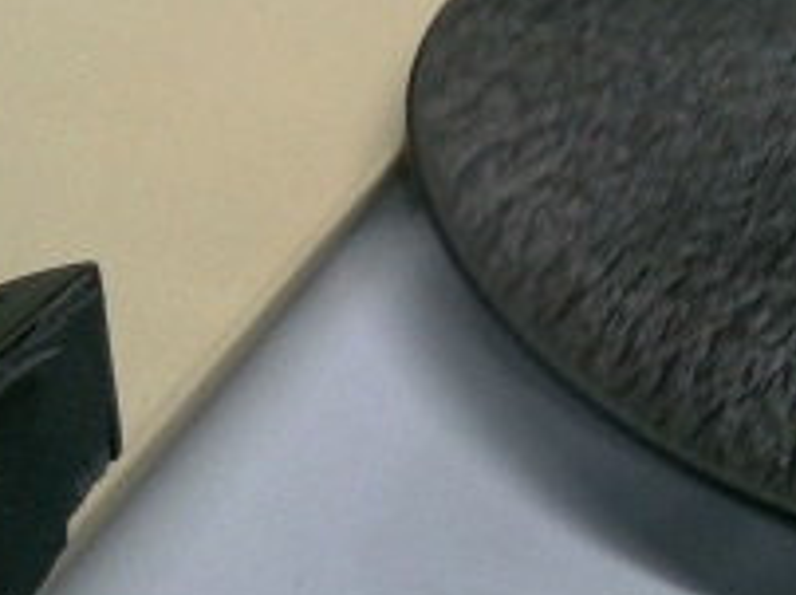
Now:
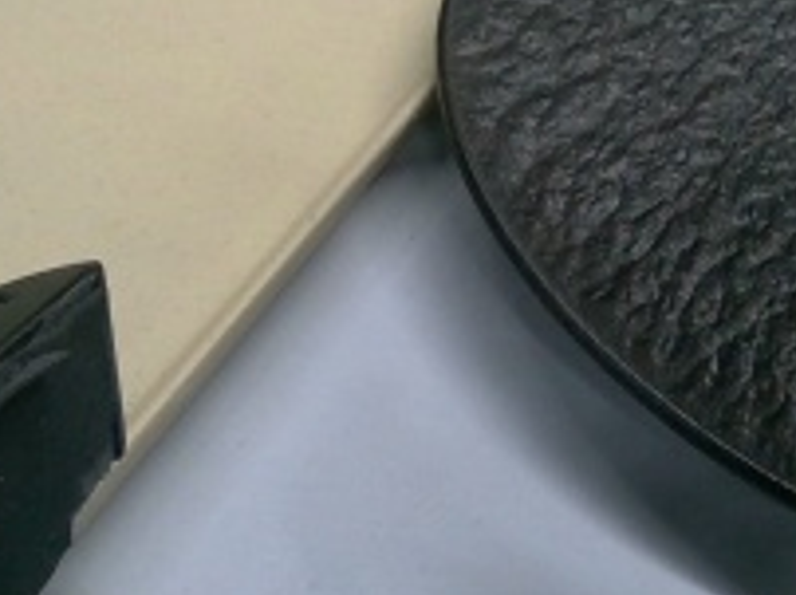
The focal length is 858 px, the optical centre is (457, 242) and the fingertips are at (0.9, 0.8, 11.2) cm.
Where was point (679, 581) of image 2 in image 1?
[628, 567]
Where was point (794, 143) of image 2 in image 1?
[739, 178]
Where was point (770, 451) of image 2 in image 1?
[701, 444]
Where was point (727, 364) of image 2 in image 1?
[668, 372]
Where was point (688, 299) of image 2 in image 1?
[635, 317]
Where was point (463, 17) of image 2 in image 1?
[430, 79]
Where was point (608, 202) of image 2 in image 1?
[563, 236]
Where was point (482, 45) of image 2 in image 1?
[449, 103]
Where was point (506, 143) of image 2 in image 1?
[469, 188]
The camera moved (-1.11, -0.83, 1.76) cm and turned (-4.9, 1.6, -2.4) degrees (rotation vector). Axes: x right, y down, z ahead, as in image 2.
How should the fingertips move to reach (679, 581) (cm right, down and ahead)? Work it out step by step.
Same point in image 1: (628, 567)
Lens distortion: small
Corrected for the turn = (628, 567) rotated by (4.9, -1.6, 2.4) degrees = (587, 490)
Disparity in x = 587 - 679 = -92 px
Pixels from centre = 587 - 457 = 130 px
Depth = (focal length * move right - pixels from centre * move ahead) / disparity = (858 * (-1.11) - 130 * 1.76) / (-92) = (-952.38 - 228.8) / (-92) = -1181.18 / (-92) = 12.8 cm
Right of the camera = (x - centre x) * depth / focal length = (679 - 457) * 12.8 / 858 = 3.3 cm
Down from the camera = (y - centre y) * depth / focal length = (581 - 242) * 12.8 / 858 = 5.1 cm
Offset = (right, down, depth) - fingertips = (3.3, 5.1, 12.8) - (0.9, 0.8, 11.2) = (2.4, 4.3, 1.6) cm
If I closed now, would that point be between the fingertips? no
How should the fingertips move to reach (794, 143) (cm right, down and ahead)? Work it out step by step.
Same point in image 1: (739, 178)
Lens distortion: small
Corrected for the turn = (739, 178) rotated by (4.9, -1.6, 2.4) degrees = (719, 116)
Disparity in x = 719 - 794 = -75 px
Pixels from centre = 719 - 457 = 262 px
Depth = (focal length * move right - pixels from centre * move ahead) / disparity = (858 * (-1.11) - 262 * 1.76) / (-75) = (-952.38 - 461.12) / (-75) = -1413.5 / (-75) = 18.8 cm
Right of the camera = (x - centre x) * depth / focal length = (794 - 457) * 18.8 / 858 = 7.4 cm
Down from the camera = (y - centre y) * depth / focal length = (143 - 242) * 18.8 / 858 = -2.2 cm
Offset = (right, down, depth) - fingertips = (7.4, -2.2, 18.8) - (0.9, 0.8, 11.2) = (6.5, -3.0, 7.6) cm
If I closed now, would that point be between the fingertips? no
